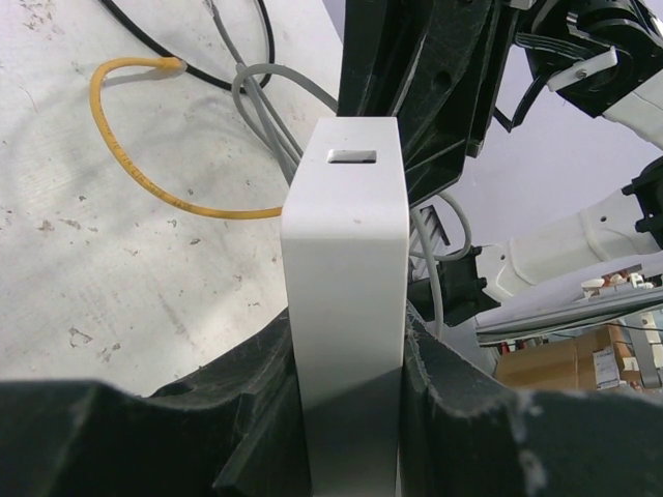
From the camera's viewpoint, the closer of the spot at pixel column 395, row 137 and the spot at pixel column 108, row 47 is the spot at pixel column 395, row 137.
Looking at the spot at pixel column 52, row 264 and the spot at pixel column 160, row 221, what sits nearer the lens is the spot at pixel column 52, row 264.
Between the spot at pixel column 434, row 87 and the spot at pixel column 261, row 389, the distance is 15 centimetres.
